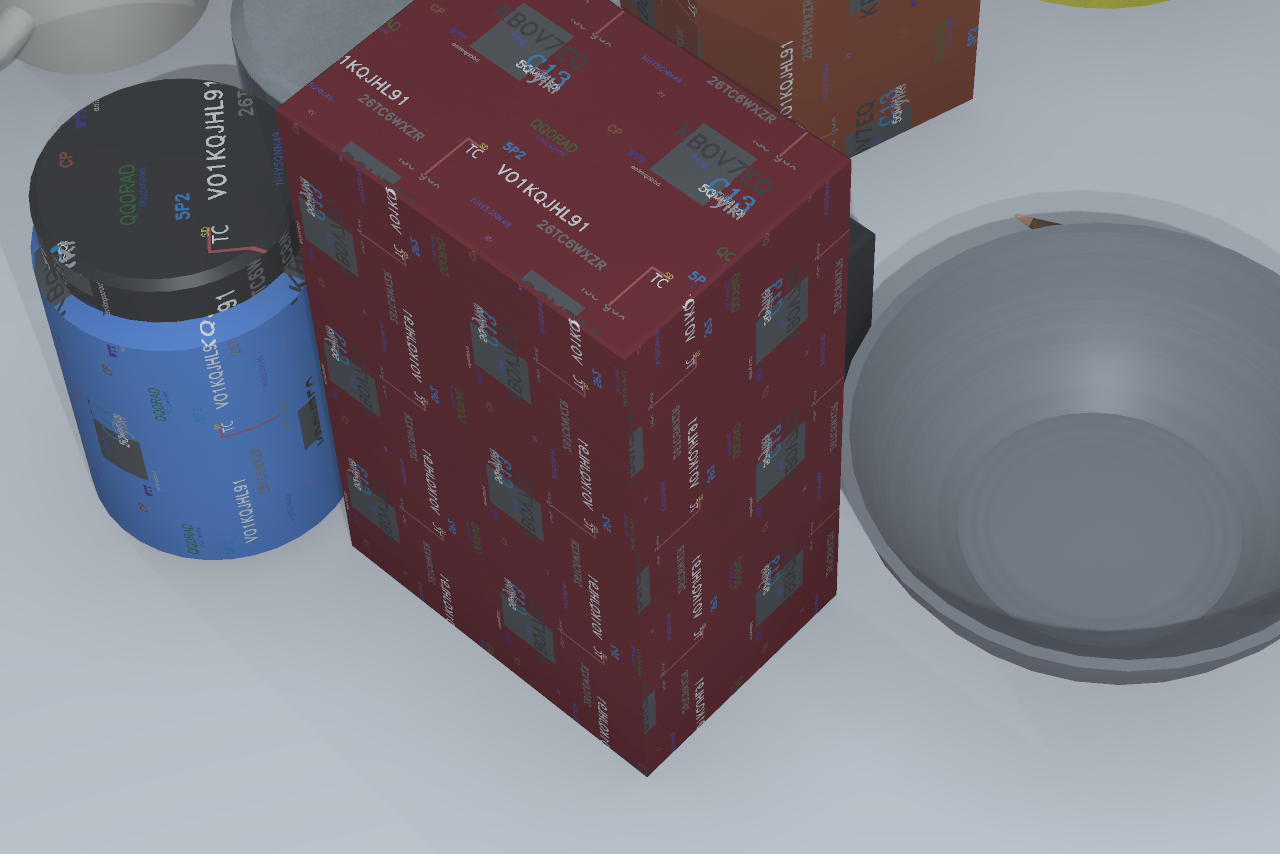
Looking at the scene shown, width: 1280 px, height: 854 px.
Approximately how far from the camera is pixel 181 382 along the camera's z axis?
0.761 m

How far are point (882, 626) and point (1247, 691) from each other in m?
0.088

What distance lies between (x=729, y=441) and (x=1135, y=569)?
14.4cm

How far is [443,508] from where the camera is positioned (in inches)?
30.30

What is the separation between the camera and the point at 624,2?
2.817ft

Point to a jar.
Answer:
(185,318)

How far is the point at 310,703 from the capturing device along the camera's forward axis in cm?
80.2

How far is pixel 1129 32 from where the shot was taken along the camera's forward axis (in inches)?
36.27

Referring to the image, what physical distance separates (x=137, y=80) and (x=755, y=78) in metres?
0.183

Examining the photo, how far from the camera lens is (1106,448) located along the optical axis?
834 mm

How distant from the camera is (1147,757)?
2.581ft

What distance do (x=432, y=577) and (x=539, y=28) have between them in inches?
6.18

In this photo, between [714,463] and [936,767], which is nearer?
[714,463]

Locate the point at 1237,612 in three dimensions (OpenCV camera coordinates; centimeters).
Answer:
(14.3, 4.4, 79.8)

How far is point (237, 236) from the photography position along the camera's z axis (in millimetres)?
744

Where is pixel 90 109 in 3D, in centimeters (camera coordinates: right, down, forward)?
(-12.6, -7.3, 76.8)

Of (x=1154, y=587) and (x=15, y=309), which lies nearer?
(x=1154, y=587)

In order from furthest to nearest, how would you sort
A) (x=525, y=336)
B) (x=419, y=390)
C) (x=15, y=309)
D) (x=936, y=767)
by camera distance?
(x=15, y=309) → (x=936, y=767) → (x=419, y=390) → (x=525, y=336)
